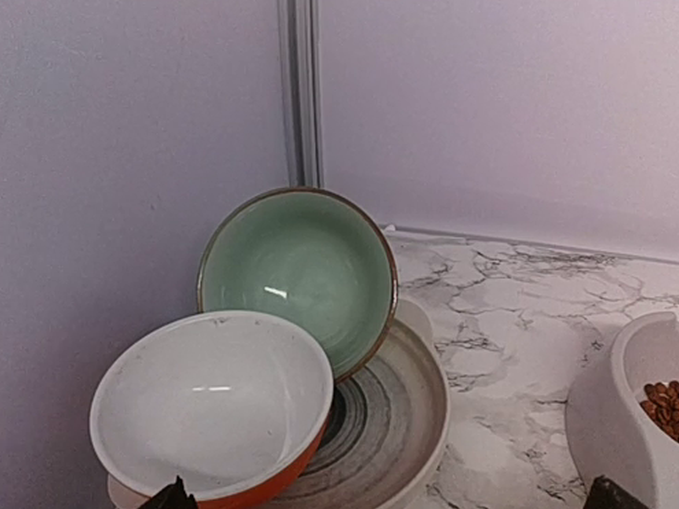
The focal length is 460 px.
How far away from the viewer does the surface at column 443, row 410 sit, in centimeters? Estimated at 23.7 centimeters.
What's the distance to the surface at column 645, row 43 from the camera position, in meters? Around 0.335 meters.
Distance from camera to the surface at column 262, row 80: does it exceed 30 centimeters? Yes
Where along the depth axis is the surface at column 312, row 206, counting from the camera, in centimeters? I'd estimate 27.8 centimeters.
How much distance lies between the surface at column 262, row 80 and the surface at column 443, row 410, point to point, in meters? ~0.324 meters
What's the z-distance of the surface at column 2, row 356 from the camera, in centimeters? I'd estimate 18.3 centimeters.
